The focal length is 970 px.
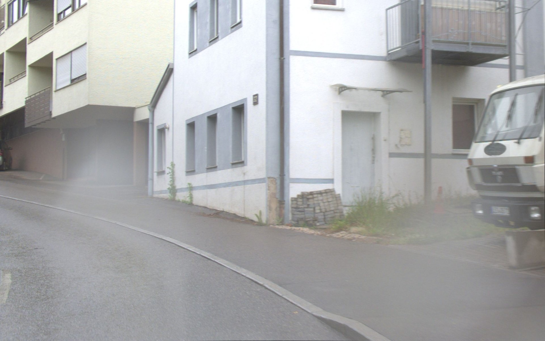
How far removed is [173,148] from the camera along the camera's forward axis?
26919mm

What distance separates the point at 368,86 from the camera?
19.9 metres

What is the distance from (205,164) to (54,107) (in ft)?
66.3

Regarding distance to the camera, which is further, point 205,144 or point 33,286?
point 205,144

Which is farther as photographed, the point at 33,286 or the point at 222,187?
the point at 222,187

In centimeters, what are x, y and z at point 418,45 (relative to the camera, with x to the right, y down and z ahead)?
(340, -278, 2242)

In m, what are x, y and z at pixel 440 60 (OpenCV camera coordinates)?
(3.39, -2.12, 19.42)

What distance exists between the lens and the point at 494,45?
19102 mm

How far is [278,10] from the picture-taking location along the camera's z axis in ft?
63.5

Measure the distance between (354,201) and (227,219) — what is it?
3.11 metres

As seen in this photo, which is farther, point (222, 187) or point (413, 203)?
point (222, 187)

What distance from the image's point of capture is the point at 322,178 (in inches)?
765

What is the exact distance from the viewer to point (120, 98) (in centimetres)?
3470

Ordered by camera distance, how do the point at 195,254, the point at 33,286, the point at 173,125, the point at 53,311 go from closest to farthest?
the point at 53,311
the point at 33,286
the point at 195,254
the point at 173,125

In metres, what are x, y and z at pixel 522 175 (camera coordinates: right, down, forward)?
(3.23, 0.11, 12.47)

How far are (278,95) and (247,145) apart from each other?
244 cm

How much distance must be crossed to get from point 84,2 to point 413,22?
62.1 ft

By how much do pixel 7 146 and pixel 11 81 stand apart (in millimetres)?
3634

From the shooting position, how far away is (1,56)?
4892 centimetres

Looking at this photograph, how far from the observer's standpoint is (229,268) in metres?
13.5

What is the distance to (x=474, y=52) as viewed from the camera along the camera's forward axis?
18.9 metres

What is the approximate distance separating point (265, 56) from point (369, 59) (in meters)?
2.14

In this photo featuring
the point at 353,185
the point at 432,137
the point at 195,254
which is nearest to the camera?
the point at 195,254
